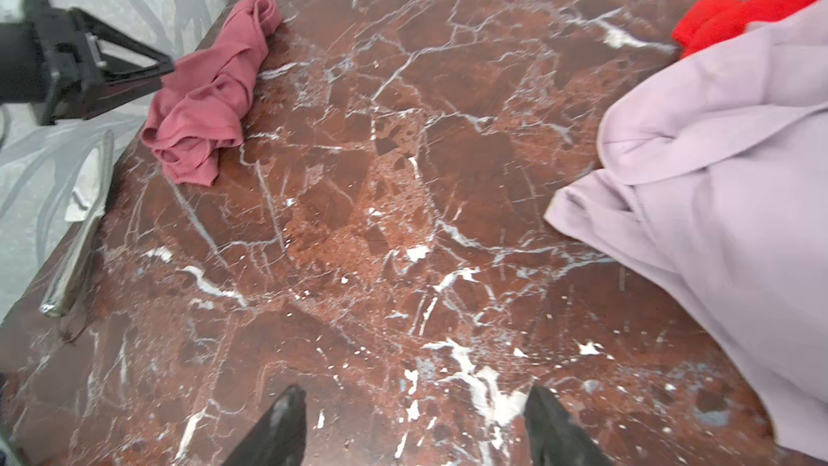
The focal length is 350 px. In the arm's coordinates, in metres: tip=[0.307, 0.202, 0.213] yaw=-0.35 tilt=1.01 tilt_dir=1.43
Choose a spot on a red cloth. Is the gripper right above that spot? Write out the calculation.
Red cloth: pixel (715, 21)
Spot straight below the gripper: (495, 403)
Error right in the image ~ 0.225 m
Error up in the image ~ 0.266 m
Image right, in the arm's axes = (cos(yaw), sin(yaw)) = (cos(-0.35), sin(-0.35)) = (0.939, -0.343)
Image up, in the arm's axes = (-sin(yaw), cos(yaw)) = (0.343, 0.939)
Move = error right * image right + error up * image up = 0.225 * (0.939, -0.343) + 0.266 * (0.343, 0.939) = (0.303, 0.173) m
New position = tip + move = (0.307, 0.202) + (0.303, 0.173) = (0.610, 0.375) m
Length of the move = sqrt(0.303**2 + 0.173**2) = 0.349 m
Lined up (within 0.02 m)? 0.349 >= 0.02, so no
